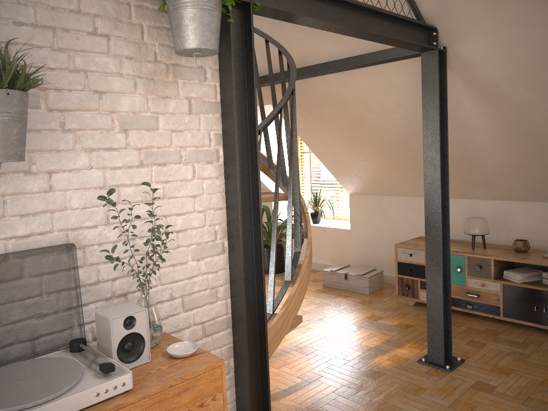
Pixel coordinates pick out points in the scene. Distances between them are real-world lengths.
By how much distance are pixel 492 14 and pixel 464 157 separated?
167cm

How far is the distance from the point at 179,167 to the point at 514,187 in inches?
145

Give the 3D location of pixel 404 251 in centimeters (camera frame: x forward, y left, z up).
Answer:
(499, -137, -70)

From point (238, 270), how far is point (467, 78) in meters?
2.52

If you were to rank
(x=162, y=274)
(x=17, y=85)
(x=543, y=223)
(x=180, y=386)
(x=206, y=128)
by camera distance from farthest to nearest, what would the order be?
(x=543, y=223), (x=206, y=128), (x=162, y=274), (x=180, y=386), (x=17, y=85)

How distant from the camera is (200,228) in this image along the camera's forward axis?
6.91ft

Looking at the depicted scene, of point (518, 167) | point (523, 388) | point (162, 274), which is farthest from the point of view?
point (518, 167)

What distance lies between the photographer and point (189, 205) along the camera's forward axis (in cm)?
206

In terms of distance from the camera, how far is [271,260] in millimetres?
2704

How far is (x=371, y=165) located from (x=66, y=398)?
4.44 m

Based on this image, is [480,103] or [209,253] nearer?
[209,253]

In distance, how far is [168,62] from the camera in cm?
198

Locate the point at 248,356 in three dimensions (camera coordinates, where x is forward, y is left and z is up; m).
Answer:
(2.19, 0.12, -0.79)

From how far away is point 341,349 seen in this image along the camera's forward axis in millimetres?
3970

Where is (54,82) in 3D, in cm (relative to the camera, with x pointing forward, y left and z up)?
(166, 77, 36)

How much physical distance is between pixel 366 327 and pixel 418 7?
2.81m

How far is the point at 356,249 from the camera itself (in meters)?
6.16

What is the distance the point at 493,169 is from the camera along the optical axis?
4.45 m

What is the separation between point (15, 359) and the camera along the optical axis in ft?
5.10

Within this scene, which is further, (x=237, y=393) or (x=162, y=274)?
(x=237, y=393)

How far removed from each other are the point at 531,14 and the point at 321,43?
5.25ft

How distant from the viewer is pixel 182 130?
2031 millimetres

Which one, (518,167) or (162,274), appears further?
(518,167)
